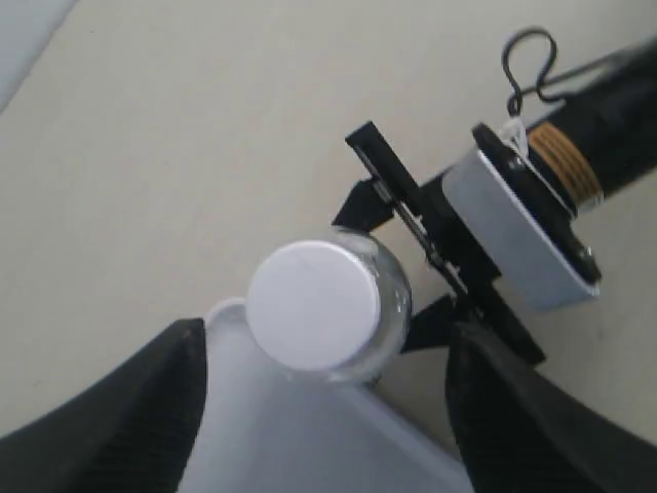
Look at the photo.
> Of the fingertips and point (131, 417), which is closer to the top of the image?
the fingertips
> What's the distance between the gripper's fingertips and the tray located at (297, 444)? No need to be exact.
26 cm
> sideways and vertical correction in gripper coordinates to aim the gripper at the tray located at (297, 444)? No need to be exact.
left by 2 cm, down by 19 cm
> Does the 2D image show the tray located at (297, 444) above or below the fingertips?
below
